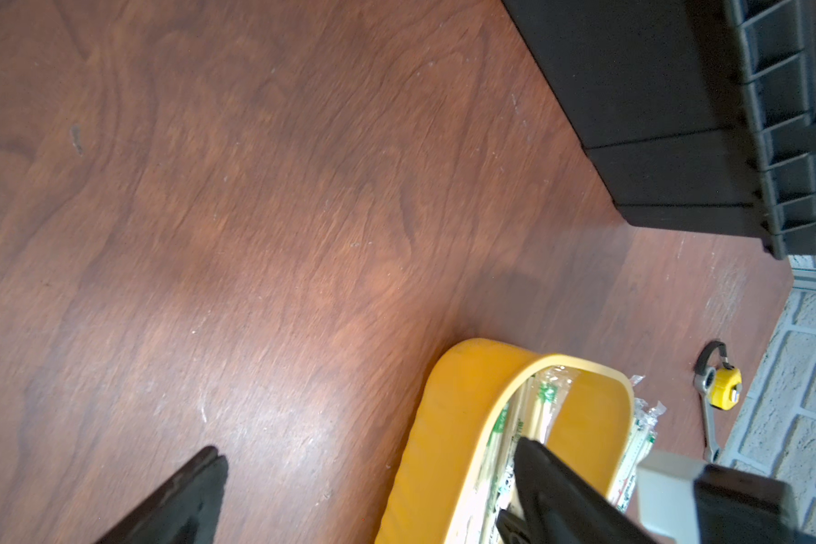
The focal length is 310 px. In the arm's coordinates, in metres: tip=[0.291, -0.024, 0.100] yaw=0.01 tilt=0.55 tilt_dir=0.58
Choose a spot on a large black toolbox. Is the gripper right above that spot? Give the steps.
Large black toolbox: at (682, 80)
Spot straight below the gripper: (305, 345)
Gap right in the picture ≈ 0.189 m
Gap up in the picture ≈ 0.131 m
Picture right, in the arm's axes = (cos(yaw), sin(yaw)) = (cos(0.01), sin(0.01)) = (1.000, 0.010)
Picture up, in the arm's axes = (-sin(yaw), cos(yaw)) = (-0.010, 1.000)
Move = gap right × picture right + gap up × picture up = 0.189 × (1.000, 0.010) + 0.131 × (-0.010, 1.000) = (0.188, 0.133) m
Target = tip + move = (0.291, -0.024) + (0.188, 0.133) = (0.479, 0.109) m
Distance to move = √(0.188² + 0.133²) = 0.230 m
Lined up (within 0.02 m)? 0.230 ≥ 0.02, so no
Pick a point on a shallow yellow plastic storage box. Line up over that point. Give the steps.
Shallow yellow plastic storage box: at (482, 370)
Spot straight below the gripper: (305, 345)
Gap right in the picture ≈ 0.095 m
Gap up in the picture ≈ -0.019 m
Picture right, in the arm's axes = (cos(yaw), sin(yaw)) = (cos(0.01), sin(0.01)) = (1.000, 0.010)
Picture up, in the arm's axes = (-sin(yaw), cos(yaw)) = (-0.010, 1.000)
Move = gap right × picture right + gap up × picture up = 0.095 × (1.000, 0.010) + (-0.019) × (-0.010, 1.000) = (0.095, -0.018) m
Target = tip + move = (0.291, -0.024) + (0.095, -0.018) = (0.386, -0.042) m
Distance to move = √(0.095² + (-0.018)²) = 0.097 m
Already lined up (within 0.02 m)? 0.097 ≥ 0.02, so no
